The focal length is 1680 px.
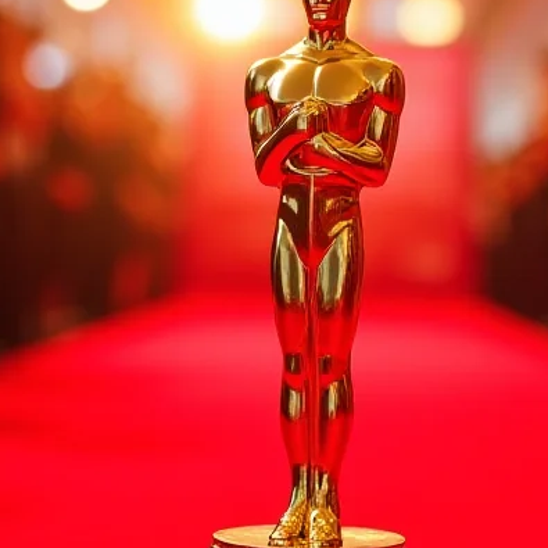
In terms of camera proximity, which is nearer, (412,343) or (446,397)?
(446,397)

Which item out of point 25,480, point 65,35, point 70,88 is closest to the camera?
point 25,480

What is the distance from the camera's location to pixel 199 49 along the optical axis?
1209 cm

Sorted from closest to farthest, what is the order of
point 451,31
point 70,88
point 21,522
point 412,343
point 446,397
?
point 21,522 → point 446,397 → point 412,343 → point 70,88 → point 451,31

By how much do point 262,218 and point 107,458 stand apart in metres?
8.14

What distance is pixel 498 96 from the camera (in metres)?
29.0

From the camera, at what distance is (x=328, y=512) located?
1.74 m

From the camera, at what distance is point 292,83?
1741 millimetres

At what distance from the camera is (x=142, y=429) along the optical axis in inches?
182

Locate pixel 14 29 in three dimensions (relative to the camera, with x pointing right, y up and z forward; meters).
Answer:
(-1.28, 1.20, 8.28)

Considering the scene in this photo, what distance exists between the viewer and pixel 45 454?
405 centimetres

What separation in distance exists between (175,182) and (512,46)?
13.9 meters

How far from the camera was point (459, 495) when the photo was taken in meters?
3.43

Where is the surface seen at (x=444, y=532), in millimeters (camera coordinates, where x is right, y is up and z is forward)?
(301, -455, 2965)

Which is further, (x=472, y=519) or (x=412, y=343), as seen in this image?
(x=412, y=343)

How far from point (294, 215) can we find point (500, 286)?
15.0m

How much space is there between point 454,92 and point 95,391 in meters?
6.76

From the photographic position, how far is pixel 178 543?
277cm

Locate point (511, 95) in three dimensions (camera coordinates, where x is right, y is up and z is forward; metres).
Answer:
(4.04, 3.05, 28.52)

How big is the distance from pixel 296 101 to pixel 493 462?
7.94ft

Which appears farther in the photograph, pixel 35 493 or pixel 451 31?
pixel 451 31

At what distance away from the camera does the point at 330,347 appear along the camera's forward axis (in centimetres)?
175

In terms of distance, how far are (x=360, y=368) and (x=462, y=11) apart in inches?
792
